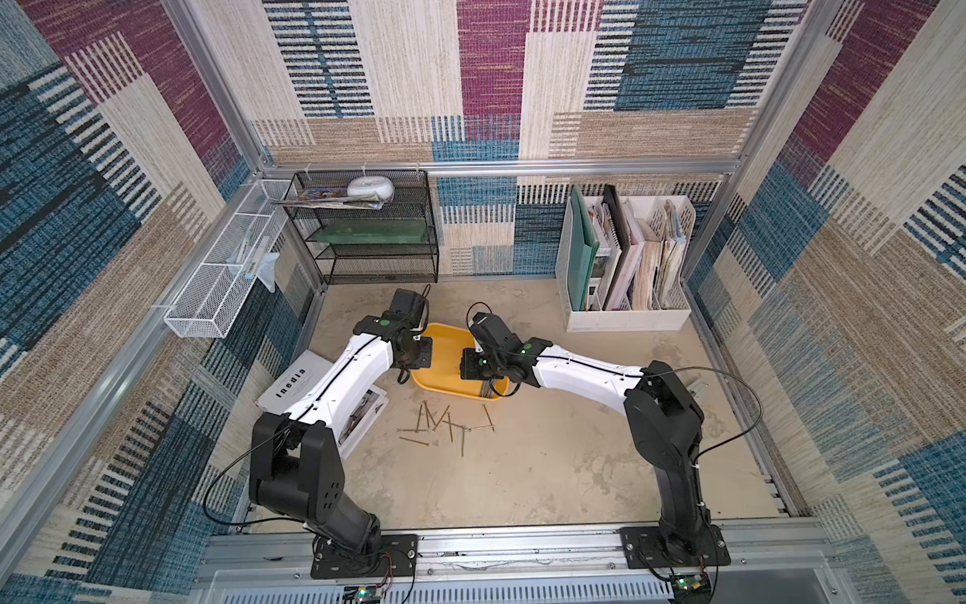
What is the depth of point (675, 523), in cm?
63.7
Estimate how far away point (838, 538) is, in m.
0.741
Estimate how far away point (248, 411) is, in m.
0.893
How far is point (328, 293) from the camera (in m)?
1.209
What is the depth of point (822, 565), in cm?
73.6
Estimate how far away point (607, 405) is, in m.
0.576
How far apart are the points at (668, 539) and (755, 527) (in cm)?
27.0
